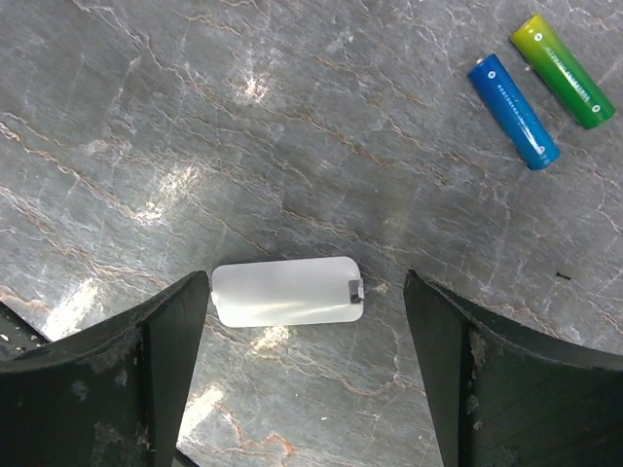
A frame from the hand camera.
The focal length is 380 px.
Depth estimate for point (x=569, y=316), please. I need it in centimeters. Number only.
15.1
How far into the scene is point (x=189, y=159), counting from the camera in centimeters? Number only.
14.8
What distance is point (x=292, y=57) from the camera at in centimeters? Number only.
13.8
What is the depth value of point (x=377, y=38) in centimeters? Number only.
13.4
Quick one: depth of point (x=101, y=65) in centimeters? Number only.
14.3
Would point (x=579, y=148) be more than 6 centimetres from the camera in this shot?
yes
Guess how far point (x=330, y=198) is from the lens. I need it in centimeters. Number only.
14.8
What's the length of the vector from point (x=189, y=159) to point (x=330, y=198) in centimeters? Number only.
5.7
